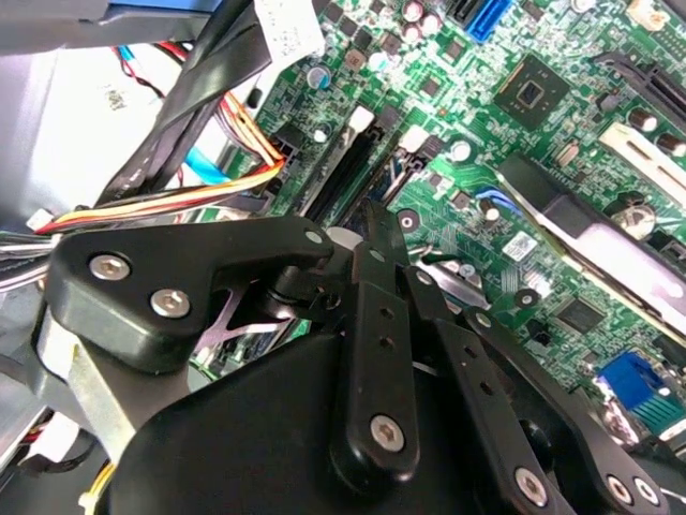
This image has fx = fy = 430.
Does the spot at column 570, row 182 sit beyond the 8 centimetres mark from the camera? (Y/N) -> Y
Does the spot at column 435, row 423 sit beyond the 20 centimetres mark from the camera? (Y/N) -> N
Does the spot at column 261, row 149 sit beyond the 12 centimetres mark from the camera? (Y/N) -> Y
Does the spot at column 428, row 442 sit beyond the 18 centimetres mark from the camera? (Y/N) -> N
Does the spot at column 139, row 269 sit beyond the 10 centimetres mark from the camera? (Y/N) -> N
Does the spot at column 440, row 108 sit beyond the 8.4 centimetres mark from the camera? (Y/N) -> Y
